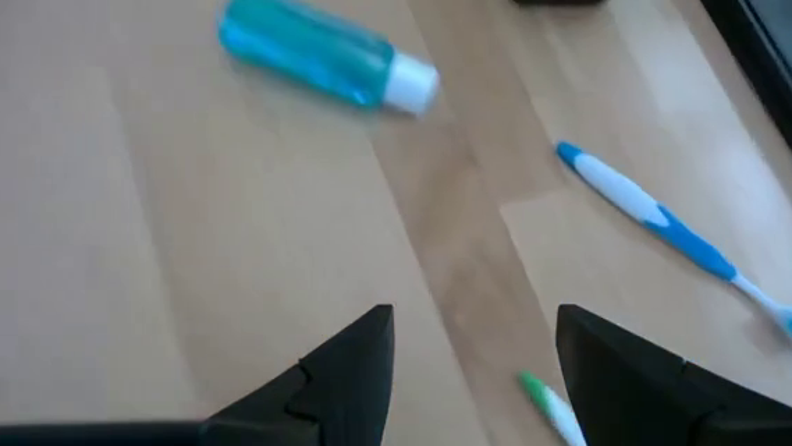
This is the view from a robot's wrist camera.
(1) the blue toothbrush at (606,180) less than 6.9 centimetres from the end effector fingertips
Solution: no
